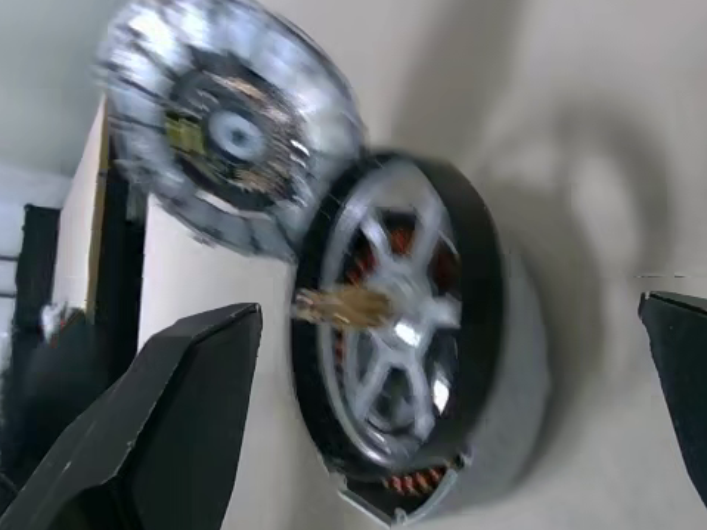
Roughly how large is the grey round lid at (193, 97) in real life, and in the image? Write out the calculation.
Actual span ≈ 8.5 cm
Endpoints: (105, 40), (328, 184)
Span in pixels = sqrt((328 - 105)^2 + (184 - 40)^2) = 265 px
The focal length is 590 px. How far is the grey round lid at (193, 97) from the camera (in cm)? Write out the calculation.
Distance = focal length * actual span / span in pixels = 590 * 8.5 / 265 = 18.9 cm
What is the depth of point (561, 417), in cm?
14.8
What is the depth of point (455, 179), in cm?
15.1
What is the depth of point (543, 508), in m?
0.151
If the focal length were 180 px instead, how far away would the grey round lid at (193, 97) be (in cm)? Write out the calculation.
Distance = focal length * actual span / span in pixels = 180 * 8.5 / 265 = 5.8 cm
